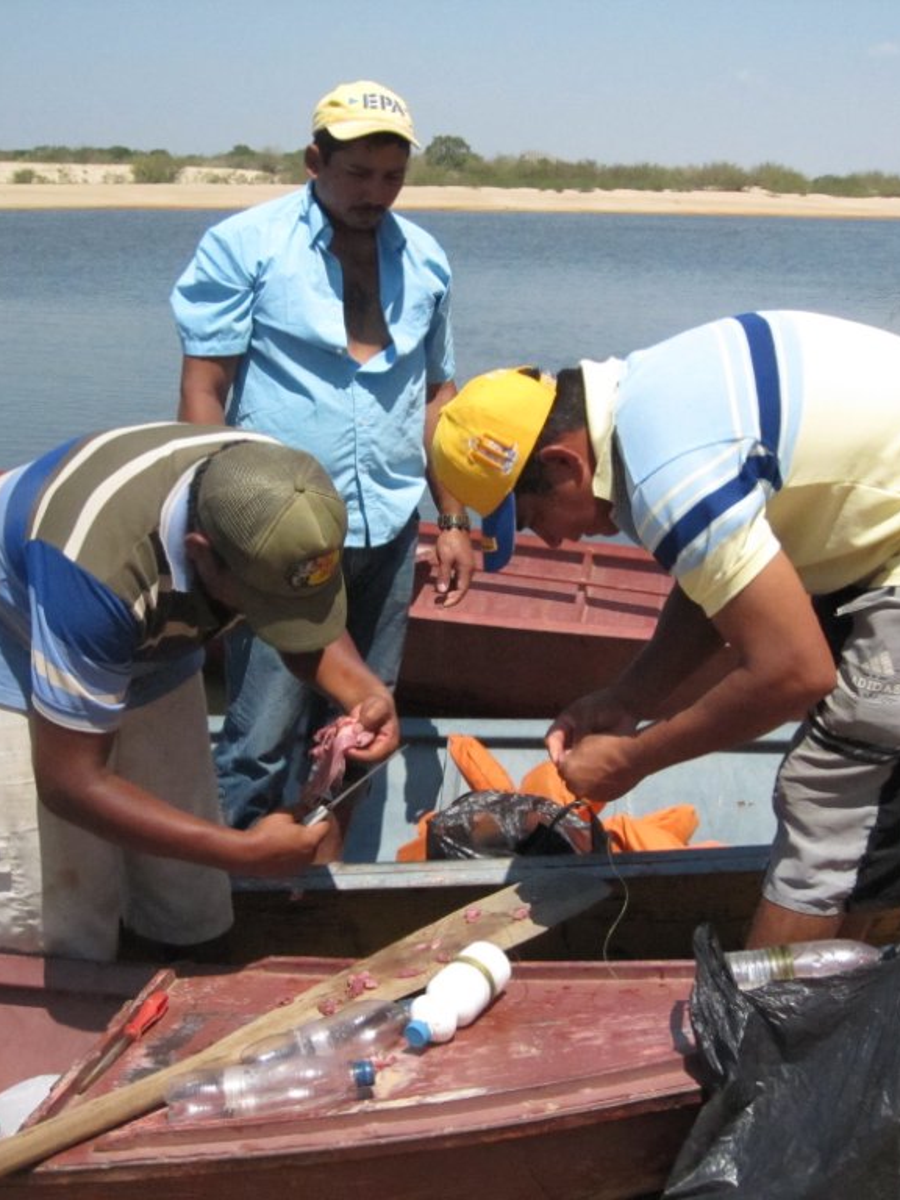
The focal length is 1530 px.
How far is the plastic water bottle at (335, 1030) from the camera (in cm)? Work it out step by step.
Opposite edges: (241, 1062), (408, 1001)
Real span ≈ 37.7 cm
Apparent span = sqrt((408 - 241)^2 + (1062 - 1001)^2) = 178 px
Distance = focal length * real span / apparent span = 1530 * 37.7 / 178 = 324.1 cm
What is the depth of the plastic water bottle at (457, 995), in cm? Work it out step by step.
Opposite edges: (502, 950), (408, 1047)
Real span ≈ 29.2 cm
Apparent span = sqrt((502 - 408)^2 + (1047 - 950)^2) = 135 px
Distance = focal length * real span / apparent span = 1530 * 29.2 / 135 = 330.9 cm
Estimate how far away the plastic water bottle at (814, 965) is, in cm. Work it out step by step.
Opposite edges: (731, 974), (883, 952)
Real span ≈ 30.6 cm
Apparent span = sqrt((883 - 731)^2 + (974 - 952)^2) = 154 px
Distance = focal length * real span / apparent span = 1530 * 30.6 / 154 = 304.0 cm
